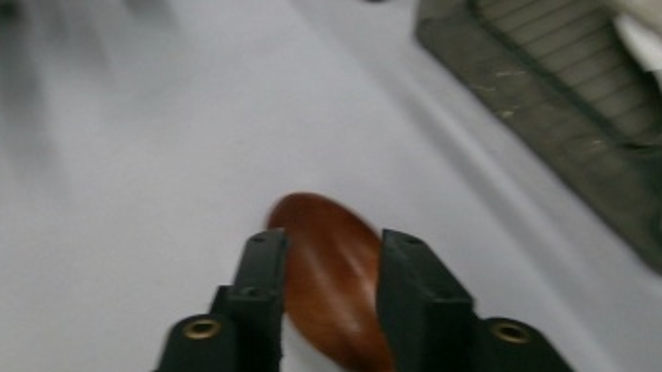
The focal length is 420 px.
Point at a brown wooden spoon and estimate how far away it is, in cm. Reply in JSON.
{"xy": [335, 274], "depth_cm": 11.3}
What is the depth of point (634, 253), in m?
0.140
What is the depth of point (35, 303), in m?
0.160
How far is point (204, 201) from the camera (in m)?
0.172
